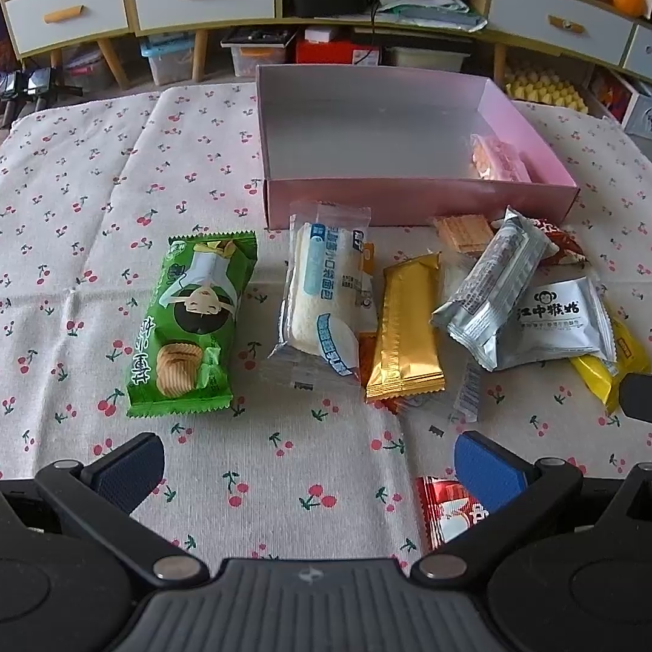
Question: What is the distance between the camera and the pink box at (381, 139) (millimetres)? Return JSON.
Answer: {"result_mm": 391}

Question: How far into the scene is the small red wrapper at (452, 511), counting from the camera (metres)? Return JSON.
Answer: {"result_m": 0.202}

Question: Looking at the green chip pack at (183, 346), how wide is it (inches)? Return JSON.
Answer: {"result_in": 1.9}

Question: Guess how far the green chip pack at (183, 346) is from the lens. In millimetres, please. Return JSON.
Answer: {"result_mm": 222}

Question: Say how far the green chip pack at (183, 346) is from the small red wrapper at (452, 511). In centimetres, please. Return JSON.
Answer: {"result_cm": 15.8}

